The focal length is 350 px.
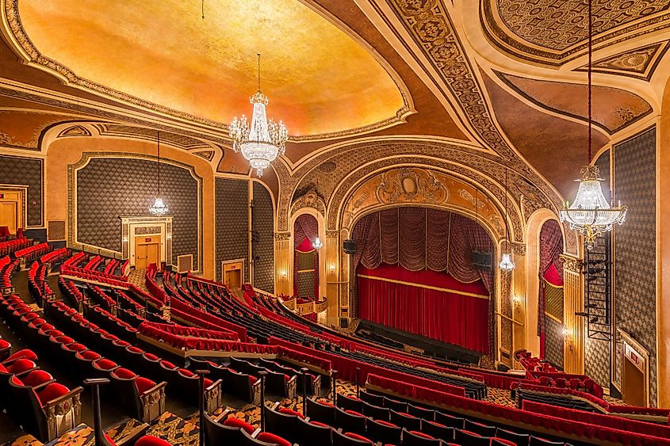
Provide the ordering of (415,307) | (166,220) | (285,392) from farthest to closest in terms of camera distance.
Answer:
(415,307)
(166,220)
(285,392)

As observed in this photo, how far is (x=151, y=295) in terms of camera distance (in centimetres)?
802

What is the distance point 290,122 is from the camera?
10328mm

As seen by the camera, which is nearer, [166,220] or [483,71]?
[483,71]

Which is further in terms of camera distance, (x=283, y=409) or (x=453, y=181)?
(x=453, y=181)

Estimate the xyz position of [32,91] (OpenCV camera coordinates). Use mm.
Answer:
(-5359, -2329, 6211)

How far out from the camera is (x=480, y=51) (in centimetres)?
445

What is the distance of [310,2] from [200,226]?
10401mm

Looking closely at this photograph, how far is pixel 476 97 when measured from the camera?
220 inches

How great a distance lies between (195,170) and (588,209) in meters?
11.8

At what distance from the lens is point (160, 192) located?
39.0 feet

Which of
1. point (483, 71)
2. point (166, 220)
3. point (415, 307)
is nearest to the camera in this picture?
point (483, 71)

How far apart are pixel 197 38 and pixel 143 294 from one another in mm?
5198

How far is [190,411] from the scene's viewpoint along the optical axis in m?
3.05

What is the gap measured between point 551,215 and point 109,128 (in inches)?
496

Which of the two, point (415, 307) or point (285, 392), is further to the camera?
point (415, 307)

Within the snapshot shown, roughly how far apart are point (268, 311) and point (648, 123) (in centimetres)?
923

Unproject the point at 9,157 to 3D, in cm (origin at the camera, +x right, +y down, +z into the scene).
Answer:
(-848, -172, 916)

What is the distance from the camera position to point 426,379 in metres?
4.75

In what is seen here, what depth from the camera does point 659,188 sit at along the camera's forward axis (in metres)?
5.03

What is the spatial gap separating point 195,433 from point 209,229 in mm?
11060

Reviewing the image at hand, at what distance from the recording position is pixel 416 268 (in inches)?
568

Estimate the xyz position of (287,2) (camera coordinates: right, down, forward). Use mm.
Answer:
(-755, -3500, 5574)
